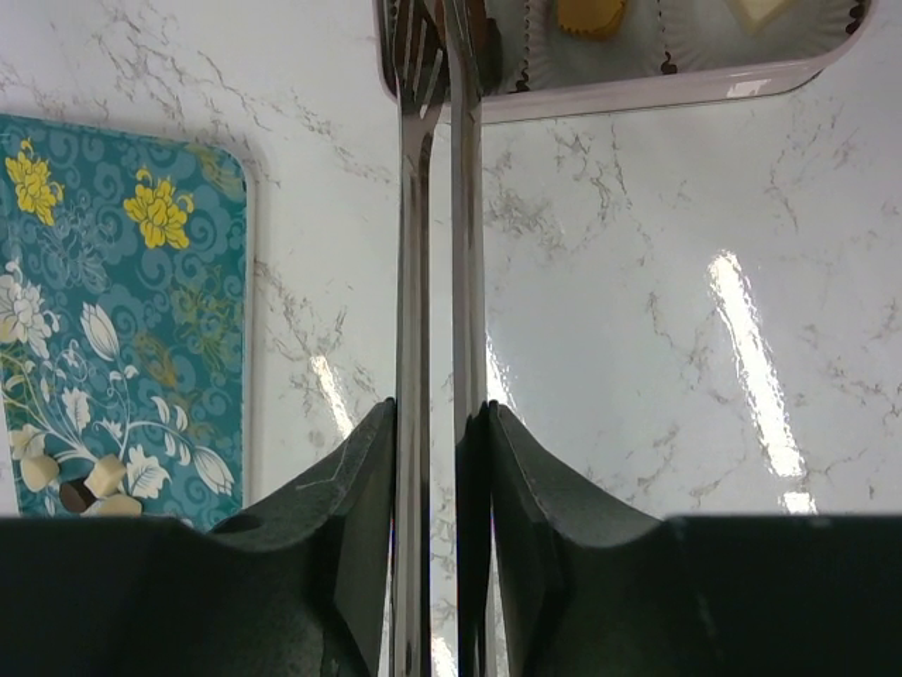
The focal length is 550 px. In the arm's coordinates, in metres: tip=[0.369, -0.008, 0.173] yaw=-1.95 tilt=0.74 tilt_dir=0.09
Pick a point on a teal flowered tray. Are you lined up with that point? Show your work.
Teal flowered tray: at (123, 226)
Going straight down, the gripper lands at: (441, 416)
Gap right in the image: about -0.311 m
Gap up in the image: about 0.048 m
Image right, in the arm's axes = (cos(yaw), sin(yaw)) = (cos(-1.95), sin(-1.95)) = (-0.370, -0.929)
Image up, in the arm's axes = (-sin(yaw), cos(yaw)) = (0.929, -0.370)
Move = gap right * image right + gap up * image up = -0.311 * (-0.370, -0.929) + 0.048 * (0.929, -0.370) = (0.160, 0.271) m
New position = tip + move = (0.369, -0.008) + (0.160, 0.271) = (0.529, 0.263) m
Length of the move = sqrt(0.160^2 + 0.271^2) = 0.315 m
Lined up (within 0.02 m)? 0.315 >= 0.02, so no
